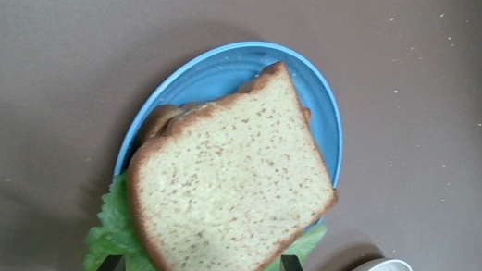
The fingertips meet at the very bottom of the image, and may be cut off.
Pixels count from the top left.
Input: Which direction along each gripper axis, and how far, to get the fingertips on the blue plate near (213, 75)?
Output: Right 0 cm / up 9 cm / forward 9 cm
